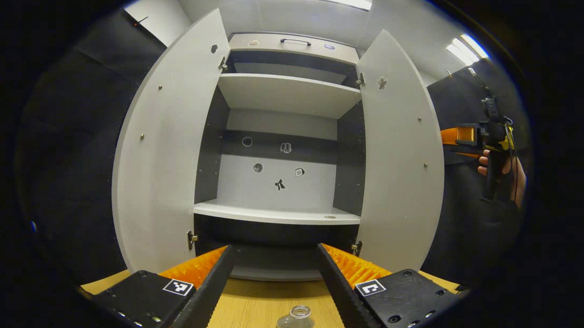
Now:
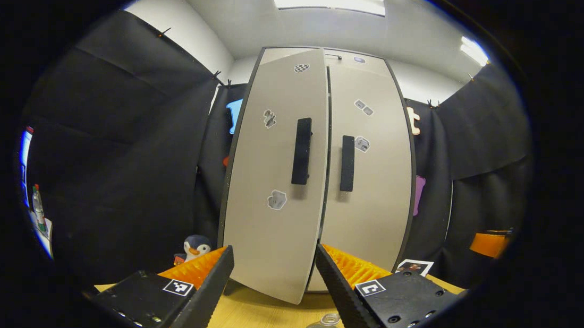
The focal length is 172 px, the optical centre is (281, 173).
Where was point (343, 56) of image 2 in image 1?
[312, 42]
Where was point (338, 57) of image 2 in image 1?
[307, 43]
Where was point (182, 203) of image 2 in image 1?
hidden
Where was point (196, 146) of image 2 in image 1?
hidden
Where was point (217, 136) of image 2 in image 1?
hidden
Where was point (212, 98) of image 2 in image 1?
hidden
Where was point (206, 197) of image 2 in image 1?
hidden
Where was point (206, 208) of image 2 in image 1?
hidden
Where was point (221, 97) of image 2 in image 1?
hidden
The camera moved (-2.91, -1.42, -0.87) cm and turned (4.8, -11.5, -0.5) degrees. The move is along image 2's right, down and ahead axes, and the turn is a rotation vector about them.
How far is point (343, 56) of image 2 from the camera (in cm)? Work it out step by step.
Same point in image 1: (312, 42)
Lens distortion: too large to triangulate
Estimated depth ≈ 48.1 cm
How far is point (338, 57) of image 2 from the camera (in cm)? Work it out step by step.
Same point in image 1: (307, 43)
Lens distortion: too large to triangulate
Estimated depth ≈ 46.9 cm
